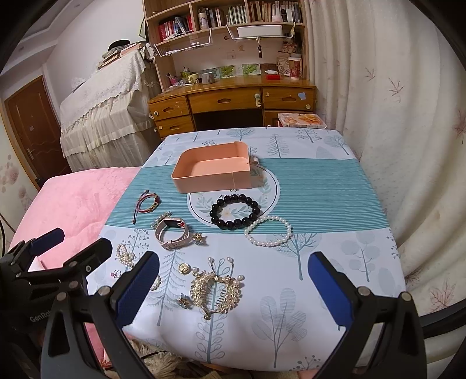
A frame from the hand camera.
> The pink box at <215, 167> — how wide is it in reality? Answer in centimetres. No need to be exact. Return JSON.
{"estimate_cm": 19}
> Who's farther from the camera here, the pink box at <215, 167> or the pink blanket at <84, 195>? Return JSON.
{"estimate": "pink blanket"}
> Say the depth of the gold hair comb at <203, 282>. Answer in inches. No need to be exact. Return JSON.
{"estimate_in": 10}
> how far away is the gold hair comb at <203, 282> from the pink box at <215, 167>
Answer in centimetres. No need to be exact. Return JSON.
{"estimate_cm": 29}
